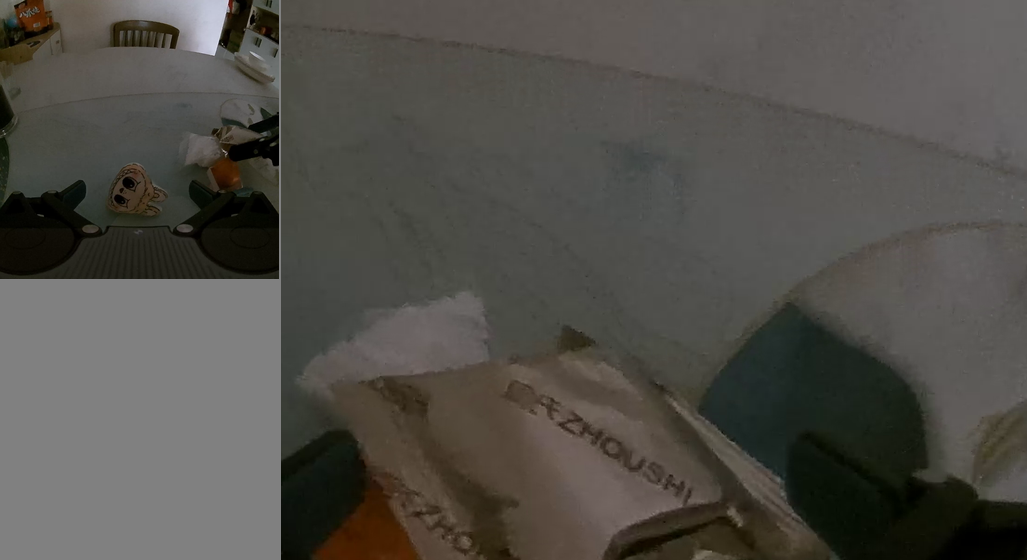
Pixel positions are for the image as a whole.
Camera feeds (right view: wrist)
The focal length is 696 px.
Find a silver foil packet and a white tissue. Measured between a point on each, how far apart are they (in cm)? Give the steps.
Silver foil packet: pixel (583, 478), depth ~ 13.4 cm
White tissue: pixel (407, 339), depth ~ 19.5 cm
Offset across the image ~ 5.5 cm
Depth offset = 19.5 - 13.4 = 6.1 cm
Straight-line distance = sqrt(offset across the image**2 + depth offset**2) = sqrt(5.5**2 + 6.1**2) = 8.2 cm
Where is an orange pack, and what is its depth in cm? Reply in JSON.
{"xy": [366, 549], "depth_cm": 15.4}
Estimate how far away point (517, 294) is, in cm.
22.3
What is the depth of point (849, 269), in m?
0.21
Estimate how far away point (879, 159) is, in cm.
23.3
